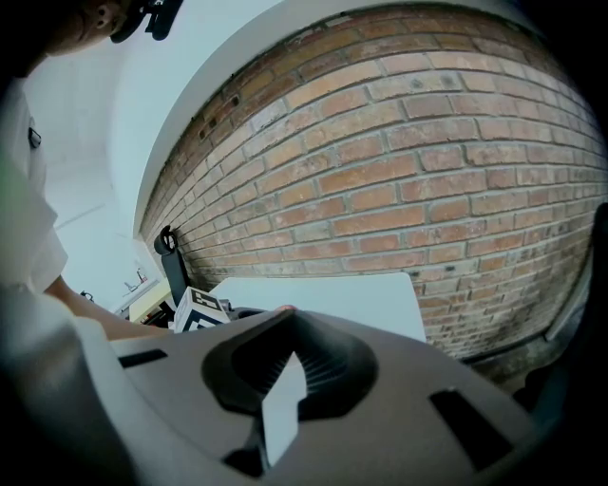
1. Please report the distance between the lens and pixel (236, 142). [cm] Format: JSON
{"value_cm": 36.7}
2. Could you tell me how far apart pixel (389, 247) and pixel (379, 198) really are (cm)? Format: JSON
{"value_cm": 12.8}
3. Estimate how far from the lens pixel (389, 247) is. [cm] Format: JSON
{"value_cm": 33.8}
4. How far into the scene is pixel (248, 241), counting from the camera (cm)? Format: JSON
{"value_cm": 52.5}
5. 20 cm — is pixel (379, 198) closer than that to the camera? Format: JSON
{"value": false}
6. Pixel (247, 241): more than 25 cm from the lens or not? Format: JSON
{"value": true}
